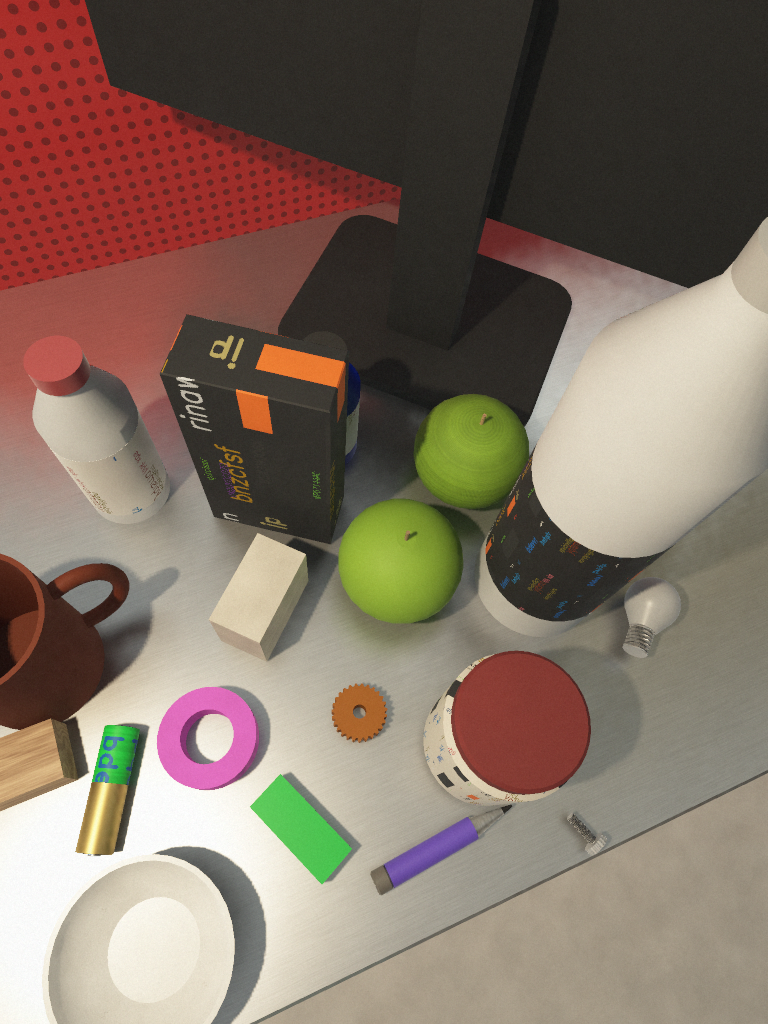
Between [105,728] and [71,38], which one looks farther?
[71,38]

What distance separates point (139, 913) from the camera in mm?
386

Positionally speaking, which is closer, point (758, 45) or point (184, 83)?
point (758, 45)

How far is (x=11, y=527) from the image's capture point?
480mm

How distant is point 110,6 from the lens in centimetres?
44.2

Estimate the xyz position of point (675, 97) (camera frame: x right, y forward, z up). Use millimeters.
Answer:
(154, 358, 218)

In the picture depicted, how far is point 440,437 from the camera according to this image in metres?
0.457

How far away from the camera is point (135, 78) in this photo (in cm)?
48.2

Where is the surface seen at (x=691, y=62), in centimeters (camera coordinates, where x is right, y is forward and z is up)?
(15.5, 34.2, 22.6)

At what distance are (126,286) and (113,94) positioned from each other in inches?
6.14

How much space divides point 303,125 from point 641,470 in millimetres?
350

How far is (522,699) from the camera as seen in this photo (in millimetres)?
345

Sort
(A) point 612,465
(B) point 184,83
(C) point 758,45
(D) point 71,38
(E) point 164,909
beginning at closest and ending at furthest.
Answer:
(A) point 612,465
(C) point 758,45
(E) point 164,909
(B) point 184,83
(D) point 71,38

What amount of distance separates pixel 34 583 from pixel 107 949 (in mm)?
208

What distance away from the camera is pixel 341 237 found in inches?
23.78

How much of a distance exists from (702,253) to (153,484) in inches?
15.28

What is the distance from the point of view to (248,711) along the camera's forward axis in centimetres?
42.1
